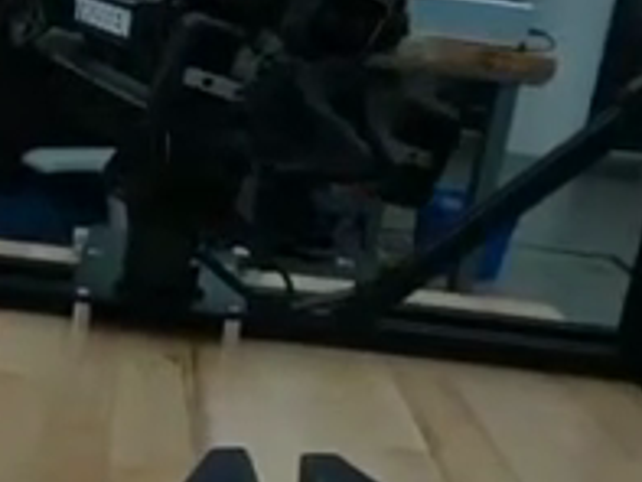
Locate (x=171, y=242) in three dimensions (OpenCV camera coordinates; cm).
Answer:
(-10.9, 0.1, 74.7)

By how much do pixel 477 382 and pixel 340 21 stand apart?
294mm

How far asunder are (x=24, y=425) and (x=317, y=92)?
0.248 m

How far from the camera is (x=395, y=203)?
66.1cm

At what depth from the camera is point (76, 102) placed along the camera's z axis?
2.595ft

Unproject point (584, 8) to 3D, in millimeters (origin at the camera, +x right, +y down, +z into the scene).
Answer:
(1124, -1006, 4895)

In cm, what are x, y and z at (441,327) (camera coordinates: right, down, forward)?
(8.8, 6.7, 82.3)

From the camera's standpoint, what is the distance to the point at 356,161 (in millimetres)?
601

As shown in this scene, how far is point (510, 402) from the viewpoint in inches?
29.46

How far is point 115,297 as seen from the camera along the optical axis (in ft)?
2.462

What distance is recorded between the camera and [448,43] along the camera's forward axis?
8.117 feet

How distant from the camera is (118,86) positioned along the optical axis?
2.450 feet

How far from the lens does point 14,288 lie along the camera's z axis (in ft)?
2.484

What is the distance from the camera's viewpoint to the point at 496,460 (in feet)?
2.097

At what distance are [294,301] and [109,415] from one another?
22.7 cm
